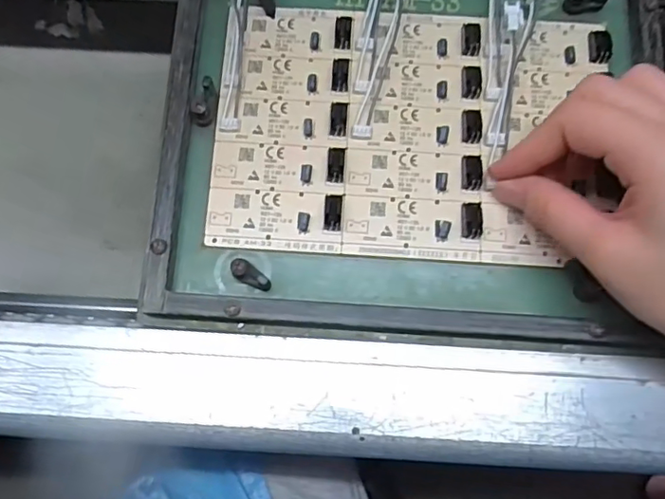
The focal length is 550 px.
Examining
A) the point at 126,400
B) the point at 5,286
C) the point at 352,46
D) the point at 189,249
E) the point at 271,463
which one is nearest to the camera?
the point at 126,400

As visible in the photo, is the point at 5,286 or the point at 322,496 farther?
the point at 322,496

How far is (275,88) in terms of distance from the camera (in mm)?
280

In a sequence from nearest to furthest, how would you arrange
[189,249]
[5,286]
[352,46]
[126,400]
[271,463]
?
[126,400] < [189,249] < [352,46] < [5,286] < [271,463]

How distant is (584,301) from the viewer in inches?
10.15

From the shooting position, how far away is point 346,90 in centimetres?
28.1

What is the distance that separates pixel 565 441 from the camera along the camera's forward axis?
235 mm

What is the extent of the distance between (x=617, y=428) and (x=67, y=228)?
14.44 inches

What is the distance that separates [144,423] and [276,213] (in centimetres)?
11.1

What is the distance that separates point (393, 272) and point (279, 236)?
0.185ft

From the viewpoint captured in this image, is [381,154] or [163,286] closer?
[163,286]

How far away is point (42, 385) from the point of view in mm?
231

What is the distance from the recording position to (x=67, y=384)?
0.758 feet

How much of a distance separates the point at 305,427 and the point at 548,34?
232 mm

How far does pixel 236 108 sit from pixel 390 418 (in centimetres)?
16.5

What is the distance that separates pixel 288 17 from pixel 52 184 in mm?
228

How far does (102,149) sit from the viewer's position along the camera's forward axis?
16.35 inches

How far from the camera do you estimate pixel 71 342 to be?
23.7cm

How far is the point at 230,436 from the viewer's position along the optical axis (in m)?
0.23

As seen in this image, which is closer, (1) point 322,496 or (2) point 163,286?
(2) point 163,286

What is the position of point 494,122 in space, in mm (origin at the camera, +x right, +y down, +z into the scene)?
(79, -62, 276)

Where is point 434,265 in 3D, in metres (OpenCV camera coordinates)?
(0.048, 0.008, 0.262)

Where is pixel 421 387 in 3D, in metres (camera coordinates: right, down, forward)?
(0.038, 0.060, 0.239)
